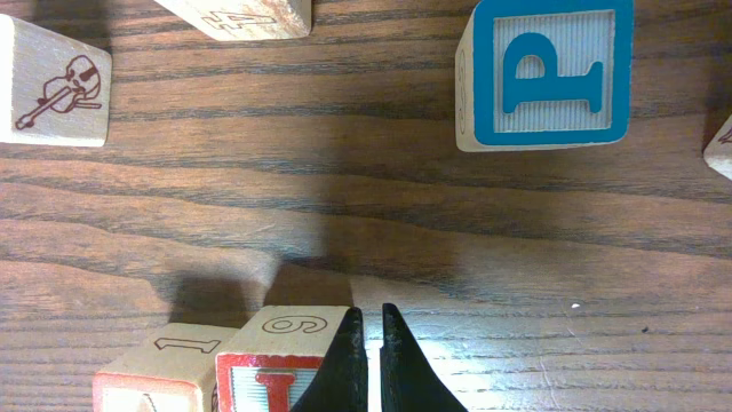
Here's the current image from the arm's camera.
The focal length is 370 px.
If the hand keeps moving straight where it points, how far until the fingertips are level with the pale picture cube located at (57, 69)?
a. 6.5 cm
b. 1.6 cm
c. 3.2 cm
c. 3.2 cm
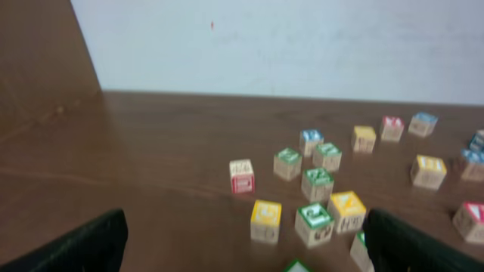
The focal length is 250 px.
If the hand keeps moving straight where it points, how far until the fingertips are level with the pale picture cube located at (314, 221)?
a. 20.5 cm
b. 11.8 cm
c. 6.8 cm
b. 11.8 cm
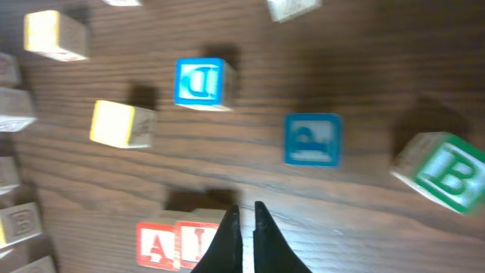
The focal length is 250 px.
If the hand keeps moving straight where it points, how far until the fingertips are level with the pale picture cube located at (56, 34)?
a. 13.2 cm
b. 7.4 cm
a. 13.2 cm
